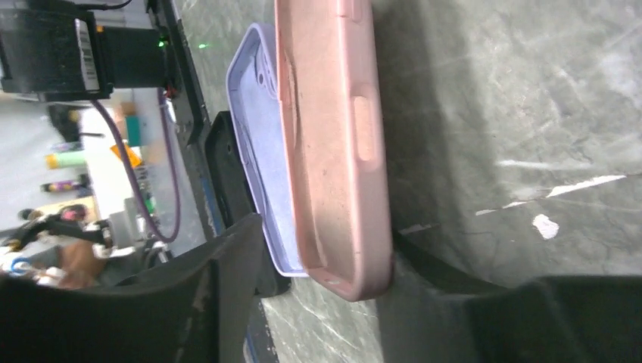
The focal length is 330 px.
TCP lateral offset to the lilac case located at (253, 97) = 5 cm left.
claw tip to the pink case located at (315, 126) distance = 4 cm.
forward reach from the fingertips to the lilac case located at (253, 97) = 11 cm.
